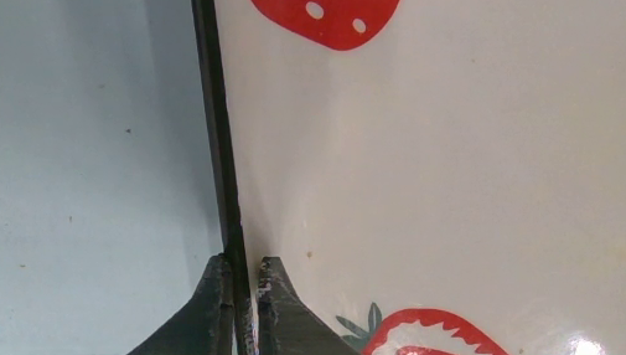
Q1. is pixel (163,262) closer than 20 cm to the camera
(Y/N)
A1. Y.

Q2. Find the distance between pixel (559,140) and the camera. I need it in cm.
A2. 16 cm.

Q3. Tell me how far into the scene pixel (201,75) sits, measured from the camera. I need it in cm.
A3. 14 cm.

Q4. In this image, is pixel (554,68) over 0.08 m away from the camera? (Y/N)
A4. Y.

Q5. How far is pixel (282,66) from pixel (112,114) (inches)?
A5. 2 in.

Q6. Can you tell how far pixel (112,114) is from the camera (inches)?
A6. 5 in.

